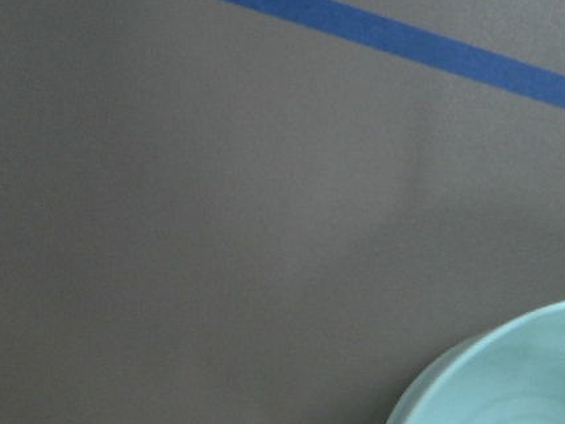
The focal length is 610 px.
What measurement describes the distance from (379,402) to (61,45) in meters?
0.14

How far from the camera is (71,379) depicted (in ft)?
0.60

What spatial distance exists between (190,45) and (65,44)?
3.7 centimetres

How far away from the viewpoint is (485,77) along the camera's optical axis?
0.20 meters

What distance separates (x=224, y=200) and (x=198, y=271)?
23 mm

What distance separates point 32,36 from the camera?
0.19 metres

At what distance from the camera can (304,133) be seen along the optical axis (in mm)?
189

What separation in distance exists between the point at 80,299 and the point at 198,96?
70 millimetres

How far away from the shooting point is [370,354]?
0.19 metres

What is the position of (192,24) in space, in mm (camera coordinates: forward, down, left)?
(191, -57, 27)

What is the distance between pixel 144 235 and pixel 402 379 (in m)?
0.09

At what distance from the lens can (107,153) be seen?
0.19m

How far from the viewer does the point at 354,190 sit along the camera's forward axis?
0.622 feet

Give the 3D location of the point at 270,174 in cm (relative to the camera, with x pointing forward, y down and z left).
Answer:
(18.8, -1.1, 0.3)

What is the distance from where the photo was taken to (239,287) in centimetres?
18.6

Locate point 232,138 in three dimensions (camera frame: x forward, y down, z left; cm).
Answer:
(18.8, -2.2, 1.5)

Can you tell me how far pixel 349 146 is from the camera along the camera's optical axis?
190 millimetres

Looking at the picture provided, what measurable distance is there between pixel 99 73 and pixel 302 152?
65 millimetres
